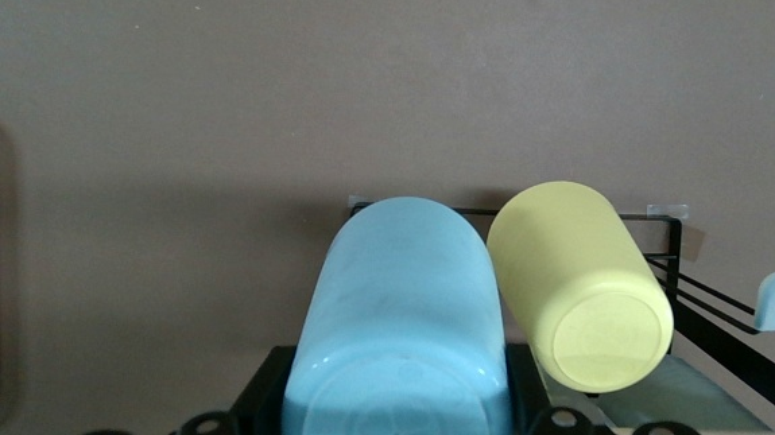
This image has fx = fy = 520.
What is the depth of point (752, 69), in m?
0.372
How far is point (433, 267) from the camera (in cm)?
16.1
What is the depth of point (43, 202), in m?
0.341
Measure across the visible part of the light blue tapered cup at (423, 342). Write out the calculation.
True span: about 5.5 cm
Edge pixels: (299, 342), (503, 342)
Apparent span = 503 - 299 = 204 px
